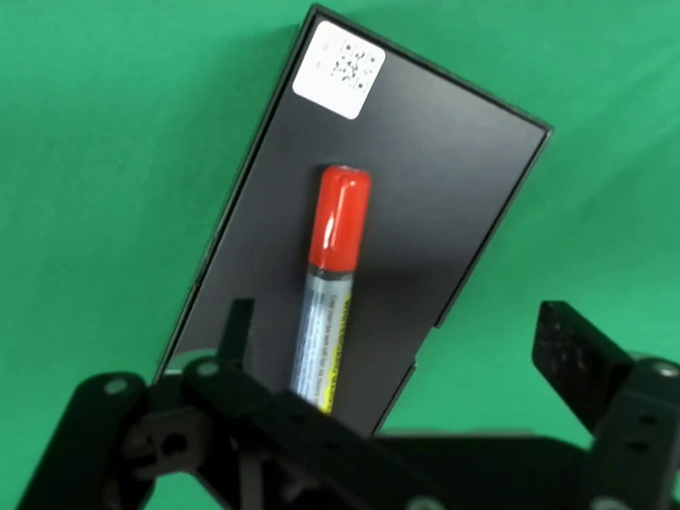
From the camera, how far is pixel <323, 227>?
Roughly 7 inches.

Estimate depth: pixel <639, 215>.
I'd estimate 12 inches.

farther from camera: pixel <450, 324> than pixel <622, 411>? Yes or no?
yes

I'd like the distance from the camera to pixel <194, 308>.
About 8 inches from the camera.

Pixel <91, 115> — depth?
10 inches, roughly.

